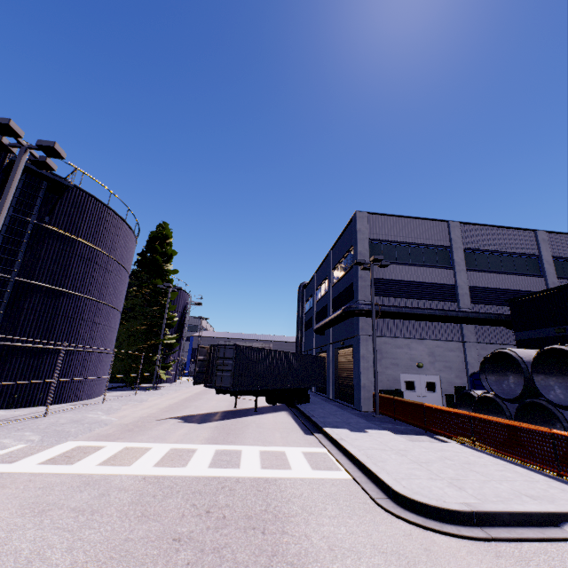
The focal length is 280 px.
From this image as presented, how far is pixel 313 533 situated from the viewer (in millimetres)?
4727

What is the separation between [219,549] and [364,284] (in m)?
19.0

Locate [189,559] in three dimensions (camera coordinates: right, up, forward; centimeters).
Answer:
(-131, -383, 395)

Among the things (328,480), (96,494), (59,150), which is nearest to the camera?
(96,494)

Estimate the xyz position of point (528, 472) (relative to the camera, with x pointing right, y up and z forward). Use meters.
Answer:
(6.58, -5.08, 7.64)

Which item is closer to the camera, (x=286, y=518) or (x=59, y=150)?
(x=286, y=518)

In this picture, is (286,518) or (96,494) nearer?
(286,518)

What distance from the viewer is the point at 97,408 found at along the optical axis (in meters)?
14.9

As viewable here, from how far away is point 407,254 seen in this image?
22953 millimetres

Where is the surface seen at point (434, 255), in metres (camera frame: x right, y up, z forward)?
(12.28, 2.35, 23.19)

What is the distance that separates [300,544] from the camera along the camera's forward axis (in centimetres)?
442

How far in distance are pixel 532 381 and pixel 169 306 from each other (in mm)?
28767

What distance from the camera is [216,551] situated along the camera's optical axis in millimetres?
4148

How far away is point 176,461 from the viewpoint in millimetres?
7895

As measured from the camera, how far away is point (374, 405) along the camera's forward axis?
18.8 meters

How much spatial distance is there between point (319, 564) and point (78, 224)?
768 inches

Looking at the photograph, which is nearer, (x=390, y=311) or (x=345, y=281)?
(x=390, y=311)

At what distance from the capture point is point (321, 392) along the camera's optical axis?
31.7 metres

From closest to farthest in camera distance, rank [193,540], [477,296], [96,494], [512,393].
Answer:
[193,540] < [96,494] < [512,393] < [477,296]

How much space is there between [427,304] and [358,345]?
6486 mm

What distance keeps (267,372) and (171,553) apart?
13777 mm

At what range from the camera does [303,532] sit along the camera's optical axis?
477cm

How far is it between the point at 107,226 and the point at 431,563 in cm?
2169
